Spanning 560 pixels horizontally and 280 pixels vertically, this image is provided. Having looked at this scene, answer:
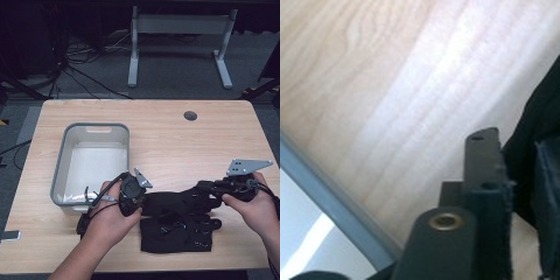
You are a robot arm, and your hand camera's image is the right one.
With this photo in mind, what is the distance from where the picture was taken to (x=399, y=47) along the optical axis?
20.9 cm

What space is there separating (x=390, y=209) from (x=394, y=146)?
0.03 metres

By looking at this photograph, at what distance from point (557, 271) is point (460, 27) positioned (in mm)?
152

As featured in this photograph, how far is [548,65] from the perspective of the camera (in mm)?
188

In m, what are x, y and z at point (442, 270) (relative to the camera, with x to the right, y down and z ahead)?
(0.004, 0.021, 0.062)

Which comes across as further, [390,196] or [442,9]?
[442,9]

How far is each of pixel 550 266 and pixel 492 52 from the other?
13.5cm

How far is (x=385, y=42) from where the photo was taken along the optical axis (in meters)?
0.21

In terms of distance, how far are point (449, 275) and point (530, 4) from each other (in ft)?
0.57

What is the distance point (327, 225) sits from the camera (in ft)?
0.61

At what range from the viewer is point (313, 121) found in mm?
207

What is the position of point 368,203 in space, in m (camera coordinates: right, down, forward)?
(-0.023, 0.030, 0.186)

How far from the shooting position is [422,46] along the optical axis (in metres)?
0.21

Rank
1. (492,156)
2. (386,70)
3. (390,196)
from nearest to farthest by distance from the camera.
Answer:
(492,156) < (390,196) < (386,70)

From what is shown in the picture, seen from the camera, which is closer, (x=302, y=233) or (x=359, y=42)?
(x=302, y=233)

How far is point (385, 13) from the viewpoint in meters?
0.22

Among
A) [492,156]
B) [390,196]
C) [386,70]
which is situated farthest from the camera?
[386,70]

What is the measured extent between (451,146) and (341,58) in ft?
0.25

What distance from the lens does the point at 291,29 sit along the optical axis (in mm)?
228

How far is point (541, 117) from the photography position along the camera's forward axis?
10.5cm

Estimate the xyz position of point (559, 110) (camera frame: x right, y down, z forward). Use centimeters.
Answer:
(3.8, -0.8, 10.4)

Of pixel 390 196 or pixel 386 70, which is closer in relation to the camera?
pixel 390 196
